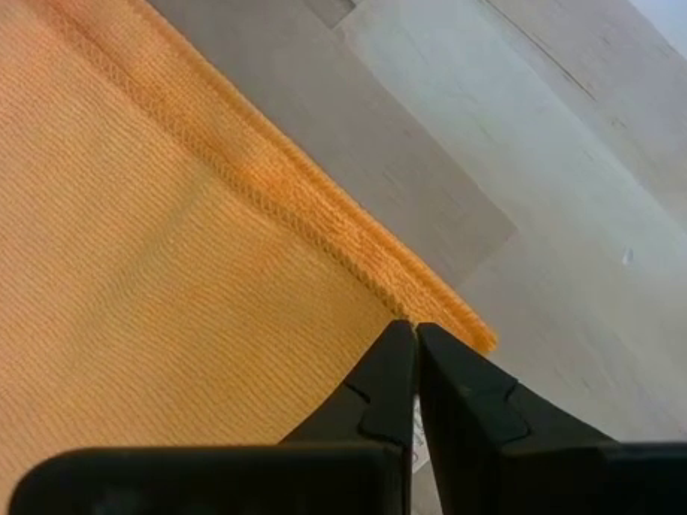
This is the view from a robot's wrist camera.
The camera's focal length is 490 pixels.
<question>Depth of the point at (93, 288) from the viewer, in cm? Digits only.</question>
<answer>17</answer>
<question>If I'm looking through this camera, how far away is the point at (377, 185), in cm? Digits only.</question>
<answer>17</answer>
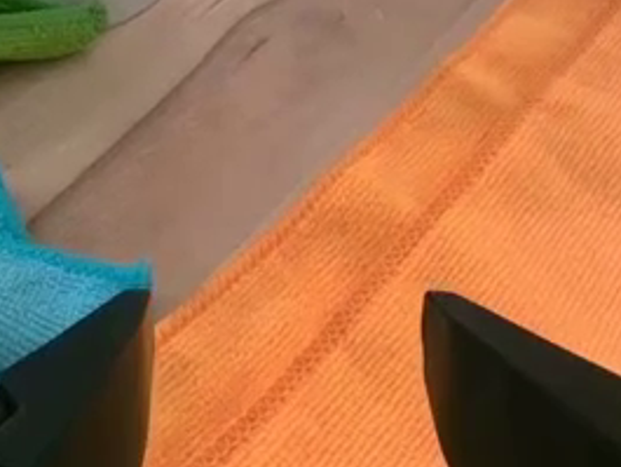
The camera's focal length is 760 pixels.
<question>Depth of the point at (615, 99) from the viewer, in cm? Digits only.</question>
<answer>26</answer>
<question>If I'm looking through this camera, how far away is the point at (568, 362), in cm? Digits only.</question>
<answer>9</answer>
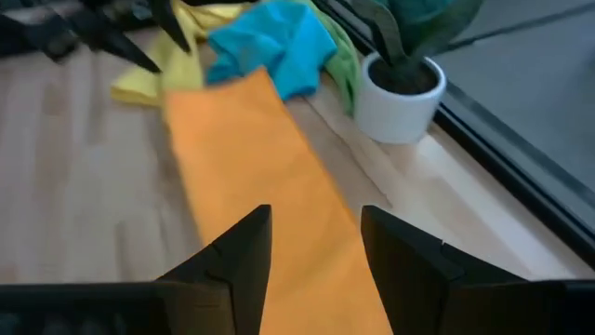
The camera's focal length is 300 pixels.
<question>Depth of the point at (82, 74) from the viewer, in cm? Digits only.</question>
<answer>48</answer>
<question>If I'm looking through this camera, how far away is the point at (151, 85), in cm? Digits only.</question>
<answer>44</answer>
